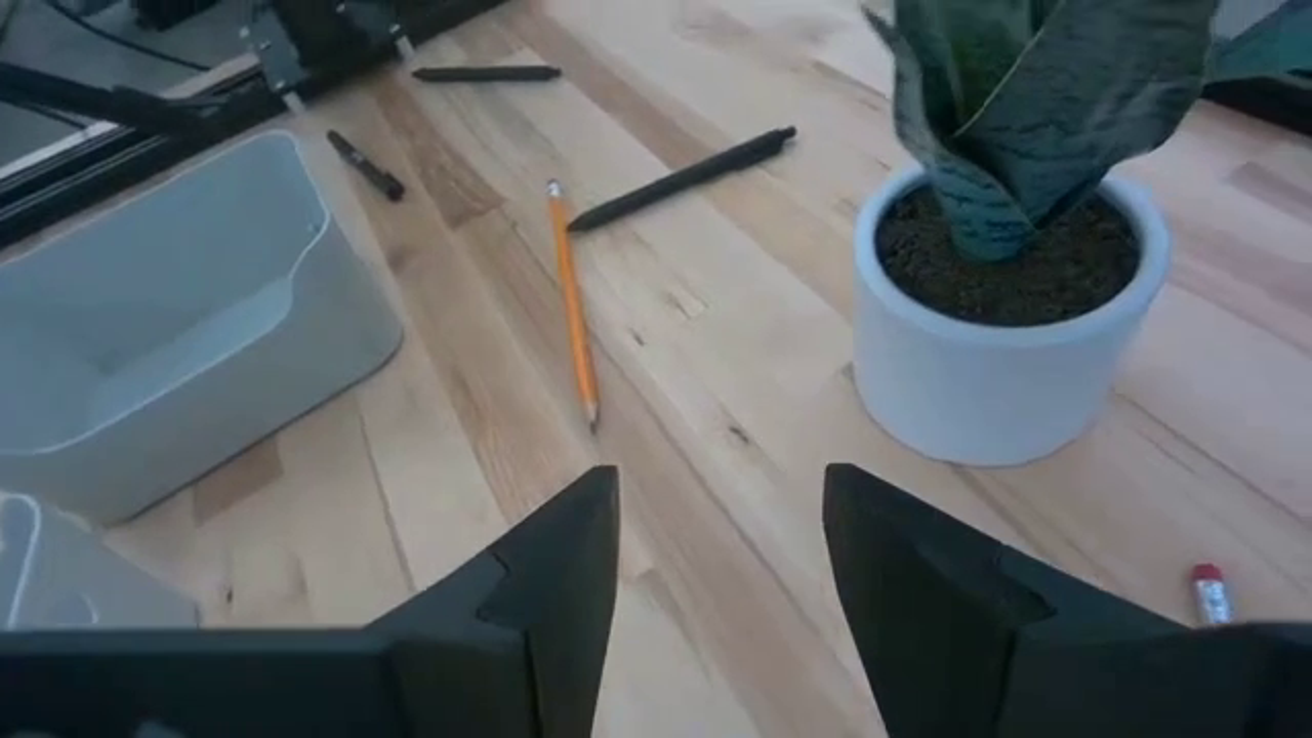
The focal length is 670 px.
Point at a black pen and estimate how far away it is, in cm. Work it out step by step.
Position in the image: (763, 146)
Endpoints: (569, 229), (794, 135)
Apparent size = sqrt((794 - 569)**2 + (229 - 135)**2) = 244 px
True size ~ 14.4 cm
Depth = focal length * true size / apparent size = 670 * 14.4 / 244 = 39.5 cm
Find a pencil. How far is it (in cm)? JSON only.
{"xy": [585, 376], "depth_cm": 31.6}
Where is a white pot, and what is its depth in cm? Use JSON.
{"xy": [987, 392], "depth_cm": 21.5}
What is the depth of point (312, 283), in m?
0.301
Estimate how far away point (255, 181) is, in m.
0.378
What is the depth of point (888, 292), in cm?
21.5
